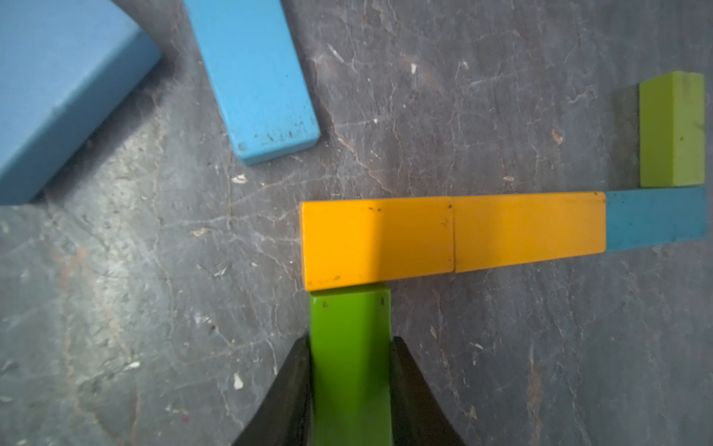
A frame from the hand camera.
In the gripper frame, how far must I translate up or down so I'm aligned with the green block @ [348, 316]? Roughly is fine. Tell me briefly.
2 centimetres up in the tool frame.
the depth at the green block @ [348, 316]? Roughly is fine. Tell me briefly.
Around 9 centimetres.
